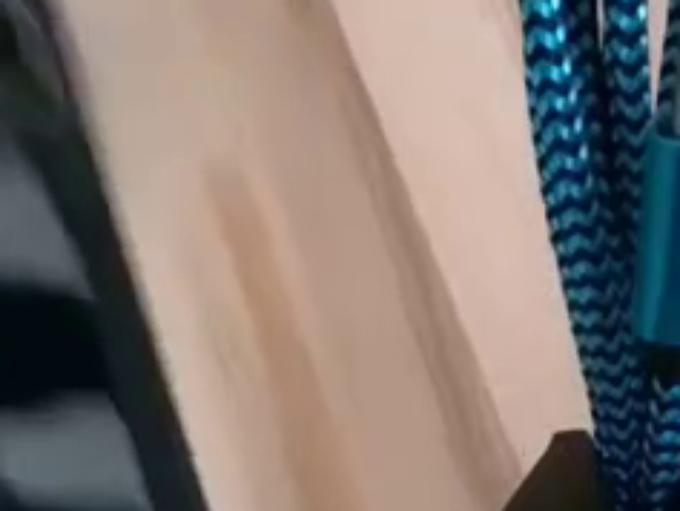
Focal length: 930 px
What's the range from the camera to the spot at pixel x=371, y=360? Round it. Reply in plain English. The spot at pixel x=371, y=360 appears at a camera distance of 22 cm.
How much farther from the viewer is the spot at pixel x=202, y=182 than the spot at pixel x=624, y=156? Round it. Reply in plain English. From the camera, the spot at pixel x=202, y=182 is more distant than the spot at pixel x=624, y=156 by 18 cm.
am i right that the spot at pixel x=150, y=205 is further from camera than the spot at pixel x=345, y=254 yes
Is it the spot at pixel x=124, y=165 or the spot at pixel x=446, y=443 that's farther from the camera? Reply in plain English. Seen from the camera, of the spot at pixel x=124, y=165 and the spot at pixel x=446, y=443 the further one is the spot at pixel x=124, y=165.
